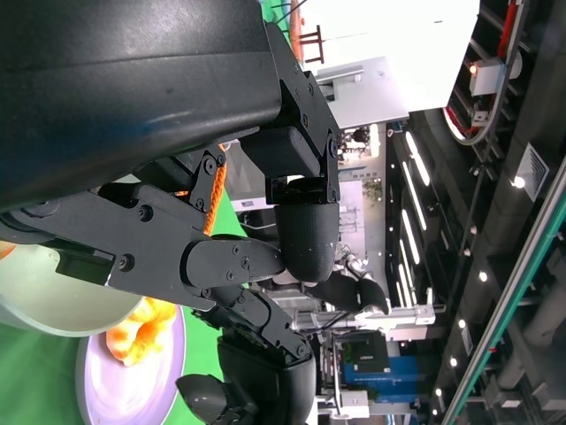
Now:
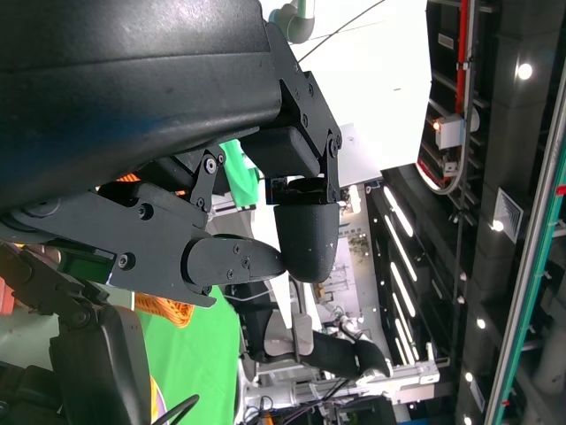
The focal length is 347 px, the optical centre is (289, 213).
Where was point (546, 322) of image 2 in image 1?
[548, 281]
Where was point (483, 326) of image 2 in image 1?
[484, 279]
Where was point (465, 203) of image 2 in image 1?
[489, 156]
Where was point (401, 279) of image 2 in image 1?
[411, 227]
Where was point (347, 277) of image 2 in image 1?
[356, 220]
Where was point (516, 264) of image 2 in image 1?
[529, 223]
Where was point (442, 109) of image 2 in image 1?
[483, 51]
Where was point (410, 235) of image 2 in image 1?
[426, 184]
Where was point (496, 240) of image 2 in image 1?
[514, 197]
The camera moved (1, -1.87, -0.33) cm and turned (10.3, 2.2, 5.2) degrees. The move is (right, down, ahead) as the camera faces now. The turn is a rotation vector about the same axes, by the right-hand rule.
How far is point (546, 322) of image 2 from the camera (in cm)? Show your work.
Match in image 1: (548, 281)
Lens distortion: small
Without the rotation = (548, 281) rotated by (-10.3, -2.2, -5.2) degrees = (547, 322)
Shift in x = 547 - 546 = 1 px, too small to triangulate
Estimated depth ~ 398.2 cm
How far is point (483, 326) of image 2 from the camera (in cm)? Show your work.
Match in image 1: (484, 279)
Lens distortion: small
Without the rotation = (484, 279) rotated by (-10.3, -2.2, -5.2) degrees = (484, 326)
Shift in x = 484 - 483 = 1 px, too small to triangulate
Estimated depth ~ 491.5 cm
